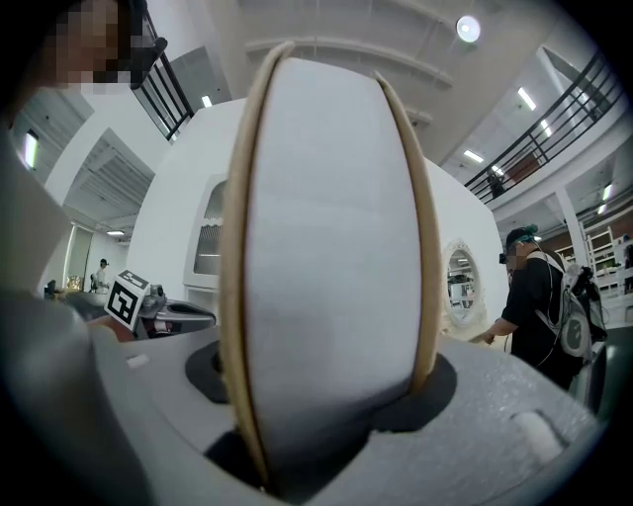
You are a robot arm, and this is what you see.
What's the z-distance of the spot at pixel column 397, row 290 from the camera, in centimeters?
Its depth is about 6.2 cm.
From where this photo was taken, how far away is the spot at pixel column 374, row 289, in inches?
The depth is 2.4 in.
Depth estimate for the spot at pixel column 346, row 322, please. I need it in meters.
Its depth is about 0.056 m.
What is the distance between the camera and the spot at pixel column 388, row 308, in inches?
The camera is 2.4 in from the spot at pixel column 388, row 308.
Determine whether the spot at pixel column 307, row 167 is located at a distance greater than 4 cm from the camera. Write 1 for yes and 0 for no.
1
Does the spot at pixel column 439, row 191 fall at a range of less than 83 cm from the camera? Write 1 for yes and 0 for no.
0
